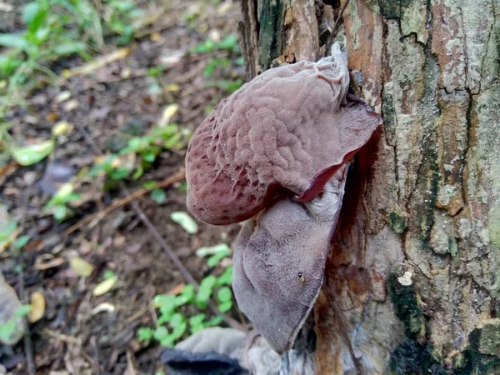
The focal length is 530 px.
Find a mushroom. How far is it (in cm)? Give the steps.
Location: (278, 183)
Edge pixels: (261, 333), (296, 63)
Size in the image = sqrt((296 - 261)^2 + (333 - 63)^2) = 272 px
True size ≈ 9.9 cm
Distance from the camera = focal length * true size / size in the image = 530 * 9.9 / 272 = 19.3 cm
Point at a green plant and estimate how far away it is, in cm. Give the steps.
Location: (188, 310)
Edge pixels: (141, 341), (232, 278)
Size in the image = sqrt((232 - 141)^2 + (341 - 278)^2) = 111 px
True size ≈ 6.6 cm
Distance from the camera = focal length * true size / size in the image = 530 * 6.6 / 111 = 31.5 cm
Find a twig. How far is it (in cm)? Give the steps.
Location: (159, 237)
Edge pixels: (76, 125), (242, 330)
Size in the image = sqrt((242 - 76)^2 + (330 - 125)^2) = 264 px
True size ≈ 18.1 cm
Distance from the camera = focal length * true size / size in the image = 530 * 18.1 / 264 = 36.3 cm
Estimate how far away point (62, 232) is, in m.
0.39
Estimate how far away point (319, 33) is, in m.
0.21
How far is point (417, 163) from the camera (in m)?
0.19
